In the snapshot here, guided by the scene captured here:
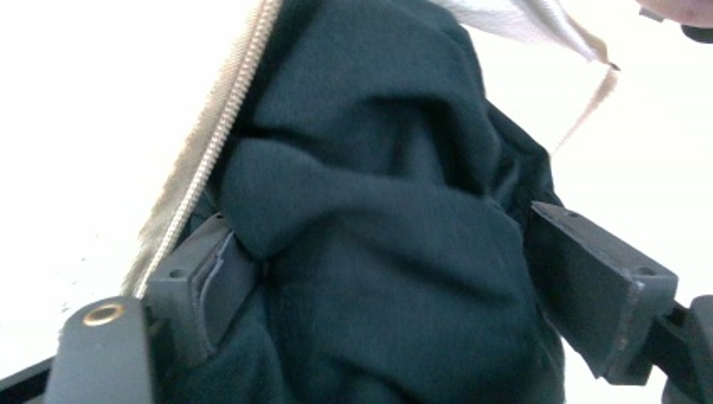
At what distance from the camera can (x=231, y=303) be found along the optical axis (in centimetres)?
7.8

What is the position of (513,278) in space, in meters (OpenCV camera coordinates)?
(0.033, 0.016, 0.077)

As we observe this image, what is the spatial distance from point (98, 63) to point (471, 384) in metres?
0.206

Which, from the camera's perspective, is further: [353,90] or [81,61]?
[81,61]

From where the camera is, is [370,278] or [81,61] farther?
[81,61]

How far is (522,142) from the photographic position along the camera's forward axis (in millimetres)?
102

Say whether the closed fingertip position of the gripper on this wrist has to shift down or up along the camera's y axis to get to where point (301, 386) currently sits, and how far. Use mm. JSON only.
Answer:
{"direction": "down", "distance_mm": 32}

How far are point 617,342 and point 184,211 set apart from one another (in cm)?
9.6

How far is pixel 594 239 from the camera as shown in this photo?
7.9cm

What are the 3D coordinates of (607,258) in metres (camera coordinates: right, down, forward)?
(0.050, 0.011, 0.072)

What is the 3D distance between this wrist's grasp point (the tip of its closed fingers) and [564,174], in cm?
13.6

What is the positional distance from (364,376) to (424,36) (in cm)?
7.5

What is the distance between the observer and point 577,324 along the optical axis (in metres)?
0.079

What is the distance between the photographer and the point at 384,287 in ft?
0.251

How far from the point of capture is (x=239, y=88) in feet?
0.261

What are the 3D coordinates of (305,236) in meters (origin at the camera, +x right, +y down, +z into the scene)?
(-0.011, 0.008, 0.081)

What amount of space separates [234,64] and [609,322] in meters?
0.092

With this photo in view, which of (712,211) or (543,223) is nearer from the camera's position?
(543,223)

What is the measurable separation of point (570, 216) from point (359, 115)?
58 mm

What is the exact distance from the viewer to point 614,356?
0.069 meters

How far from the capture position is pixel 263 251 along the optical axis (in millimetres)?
82

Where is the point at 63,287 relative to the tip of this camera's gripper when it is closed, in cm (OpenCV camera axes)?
(-10.9, 2.1, 0.9)

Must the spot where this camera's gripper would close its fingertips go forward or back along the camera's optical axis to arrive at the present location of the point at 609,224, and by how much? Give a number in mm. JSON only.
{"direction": "forward", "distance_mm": 75}

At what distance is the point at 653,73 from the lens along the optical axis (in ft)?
0.813

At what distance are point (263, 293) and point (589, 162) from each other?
199 millimetres
